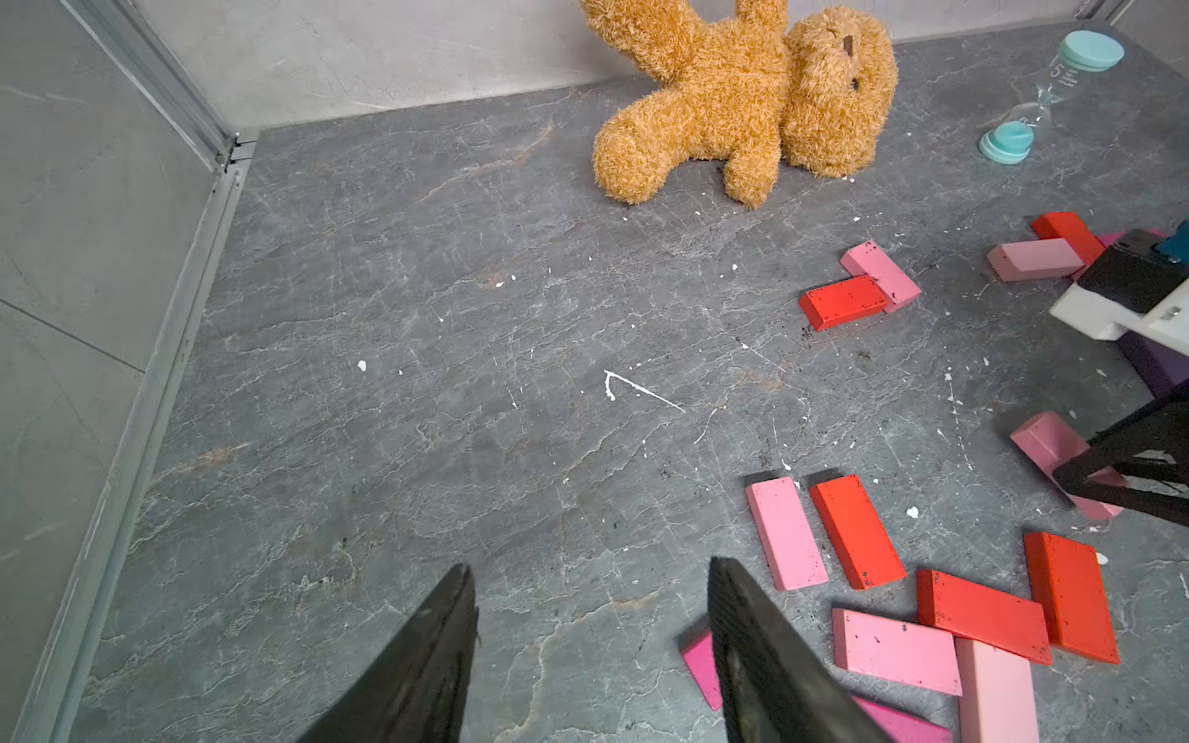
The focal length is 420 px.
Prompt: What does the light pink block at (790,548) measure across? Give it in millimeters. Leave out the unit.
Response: 31

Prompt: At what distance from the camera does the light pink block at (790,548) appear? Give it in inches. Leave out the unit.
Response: 10

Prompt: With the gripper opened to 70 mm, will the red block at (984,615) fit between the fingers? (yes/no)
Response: Yes.

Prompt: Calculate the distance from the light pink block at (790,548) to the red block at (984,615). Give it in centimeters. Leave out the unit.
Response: 11

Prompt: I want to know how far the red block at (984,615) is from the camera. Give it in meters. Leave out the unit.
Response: 0.23

